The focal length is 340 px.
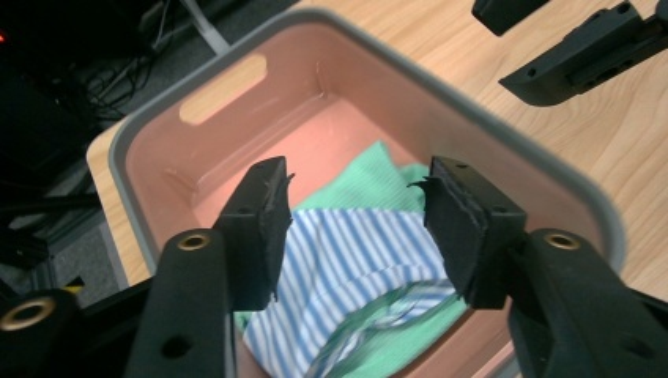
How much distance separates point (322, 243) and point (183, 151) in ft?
0.487

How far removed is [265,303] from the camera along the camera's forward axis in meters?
0.084

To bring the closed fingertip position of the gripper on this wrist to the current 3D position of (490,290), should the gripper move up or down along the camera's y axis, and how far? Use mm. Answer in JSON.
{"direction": "down", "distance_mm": 17}

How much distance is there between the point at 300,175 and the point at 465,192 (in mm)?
219

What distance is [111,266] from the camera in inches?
44.44

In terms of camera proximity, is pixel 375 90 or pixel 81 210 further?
pixel 81 210

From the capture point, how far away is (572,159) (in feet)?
0.822

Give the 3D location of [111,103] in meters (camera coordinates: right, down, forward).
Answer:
(-1.017, -0.392, 1.555)

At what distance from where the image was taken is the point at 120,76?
162.5 centimetres

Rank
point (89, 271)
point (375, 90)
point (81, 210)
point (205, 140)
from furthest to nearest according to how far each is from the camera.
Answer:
point (81, 210) > point (89, 271) > point (205, 140) > point (375, 90)

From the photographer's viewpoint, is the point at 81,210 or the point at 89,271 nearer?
the point at 89,271

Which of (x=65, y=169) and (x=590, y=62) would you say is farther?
(x=65, y=169)

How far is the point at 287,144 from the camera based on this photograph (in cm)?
31.4

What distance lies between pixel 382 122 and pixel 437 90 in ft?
0.286

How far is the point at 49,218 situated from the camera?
1260mm

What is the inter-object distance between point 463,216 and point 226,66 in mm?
240

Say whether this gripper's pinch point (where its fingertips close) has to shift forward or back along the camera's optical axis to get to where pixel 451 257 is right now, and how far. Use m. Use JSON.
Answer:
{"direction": "back", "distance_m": 0.021}

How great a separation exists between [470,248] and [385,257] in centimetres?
14.3

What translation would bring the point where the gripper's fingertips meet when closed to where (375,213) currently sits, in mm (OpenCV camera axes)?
(19, 11, 122)

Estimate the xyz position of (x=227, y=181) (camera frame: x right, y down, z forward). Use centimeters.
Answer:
(-9.5, -0.6, 31.0)

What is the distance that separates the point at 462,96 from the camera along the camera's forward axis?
0.634 ft

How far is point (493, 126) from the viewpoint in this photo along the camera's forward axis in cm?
18.1

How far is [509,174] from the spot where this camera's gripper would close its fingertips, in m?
0.120

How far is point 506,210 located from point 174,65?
5.877 ft

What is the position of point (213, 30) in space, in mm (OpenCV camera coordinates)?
(-555, -737, 1584)

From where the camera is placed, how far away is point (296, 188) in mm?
290

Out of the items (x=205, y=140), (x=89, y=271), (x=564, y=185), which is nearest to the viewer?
(x=564, y=185)
